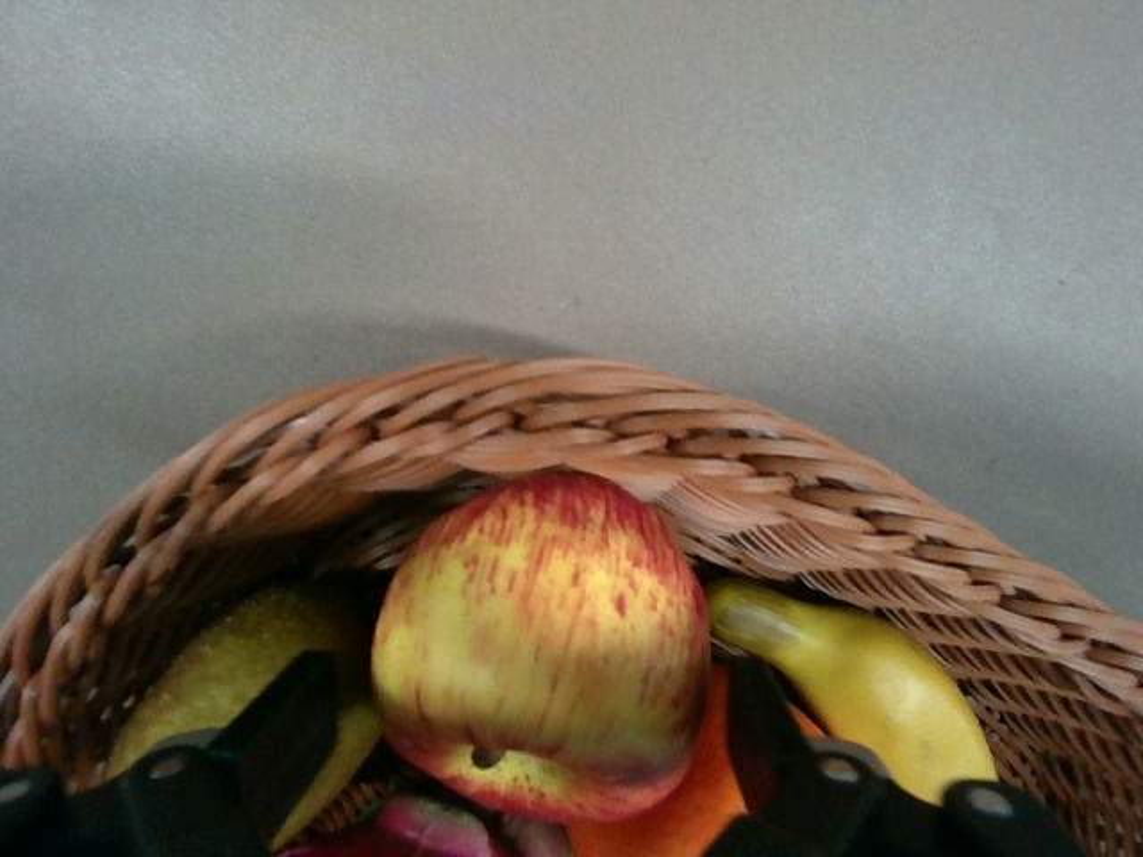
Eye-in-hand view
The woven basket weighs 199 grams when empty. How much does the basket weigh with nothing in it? 199 grams
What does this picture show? A gripper reaches into a woven basket of fruit-like items, including a red and yellow apple, on a plain grey-beige surface.
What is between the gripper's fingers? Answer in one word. Apple
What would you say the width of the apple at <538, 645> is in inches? 2.5
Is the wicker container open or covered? It is open at the top, with no cover over it.
